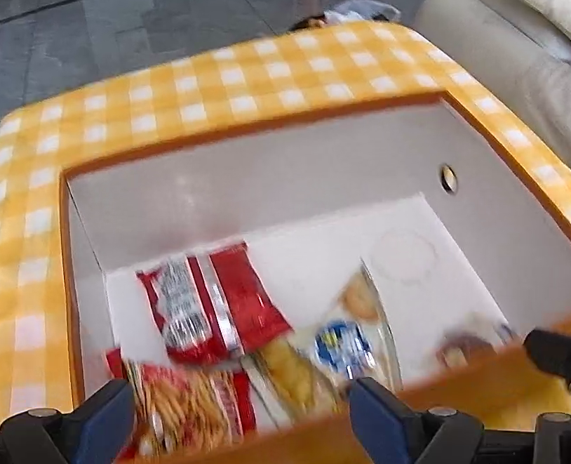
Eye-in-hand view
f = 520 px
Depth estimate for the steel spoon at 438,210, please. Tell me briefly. I can't find the steel spoon in this picture.
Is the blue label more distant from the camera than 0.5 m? no
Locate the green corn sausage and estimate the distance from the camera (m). I don't see a green corn sausage.
